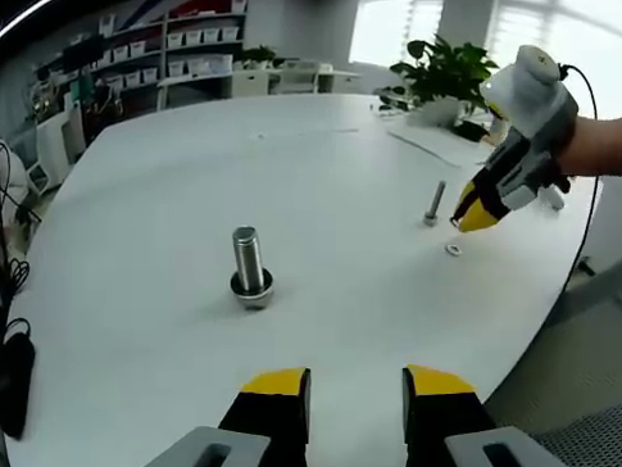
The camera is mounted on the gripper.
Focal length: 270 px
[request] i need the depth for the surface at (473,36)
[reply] Approx. 6.0 ft
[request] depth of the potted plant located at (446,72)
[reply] Approx. 2.4 ft
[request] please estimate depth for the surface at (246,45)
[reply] Approx. 12.9 ft
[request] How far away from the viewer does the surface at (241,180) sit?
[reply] Approx. 1.3 ft
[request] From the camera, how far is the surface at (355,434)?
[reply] Approx. 0.5 ft
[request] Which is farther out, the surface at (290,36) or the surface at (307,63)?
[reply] The surface at (290,36)
